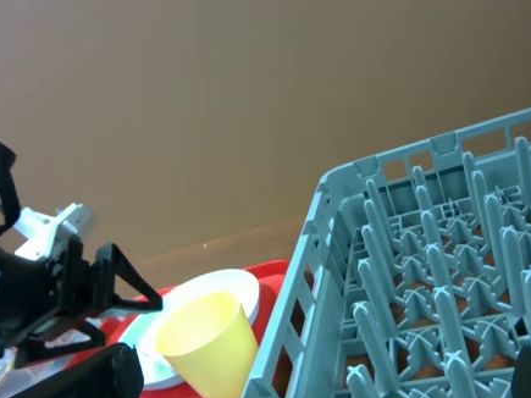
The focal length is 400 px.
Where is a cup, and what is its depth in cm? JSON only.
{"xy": [211, 341], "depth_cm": 29.8}
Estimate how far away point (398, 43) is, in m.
0.533
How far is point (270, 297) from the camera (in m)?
0.467
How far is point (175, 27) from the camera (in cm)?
56.2
